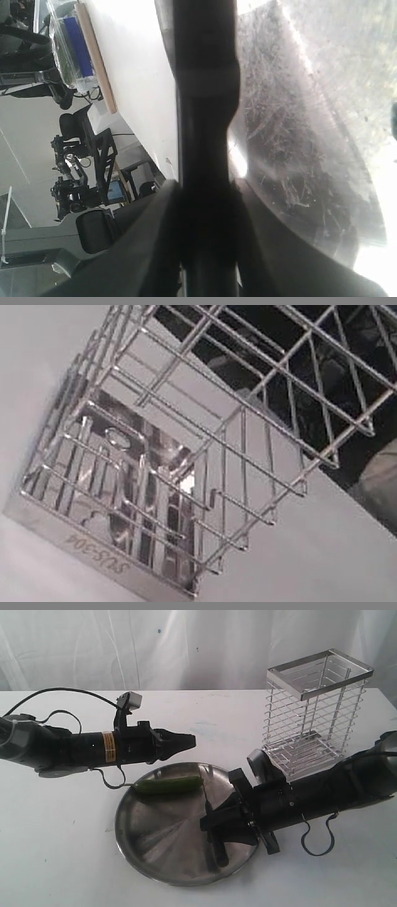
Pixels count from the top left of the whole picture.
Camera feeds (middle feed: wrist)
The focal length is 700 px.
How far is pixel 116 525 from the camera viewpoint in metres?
0.350

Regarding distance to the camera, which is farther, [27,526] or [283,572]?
[283,572]

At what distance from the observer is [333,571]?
0.496m

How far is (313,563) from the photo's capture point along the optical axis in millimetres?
485

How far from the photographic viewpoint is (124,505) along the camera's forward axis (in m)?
0.372

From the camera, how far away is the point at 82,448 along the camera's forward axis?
38.5 cm

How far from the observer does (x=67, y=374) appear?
1.400 ft

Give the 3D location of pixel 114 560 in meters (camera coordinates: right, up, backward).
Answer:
(-0.038, -0.048, -0.315)

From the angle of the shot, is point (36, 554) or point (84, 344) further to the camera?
point (84, 344)

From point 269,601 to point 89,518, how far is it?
127 millimetres

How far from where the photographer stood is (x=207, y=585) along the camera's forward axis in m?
0.373

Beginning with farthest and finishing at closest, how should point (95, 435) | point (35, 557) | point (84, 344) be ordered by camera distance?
point (84, 344) > point (95, 435) > point (35, 557)

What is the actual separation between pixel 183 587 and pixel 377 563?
274mm

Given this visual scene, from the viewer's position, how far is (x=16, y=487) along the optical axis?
0.301 m

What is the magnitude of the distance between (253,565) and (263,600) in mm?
30

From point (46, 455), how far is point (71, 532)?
0.037 metres

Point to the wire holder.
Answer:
(186,461)

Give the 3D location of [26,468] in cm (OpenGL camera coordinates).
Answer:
(-8.3, -0.7, -33.4)
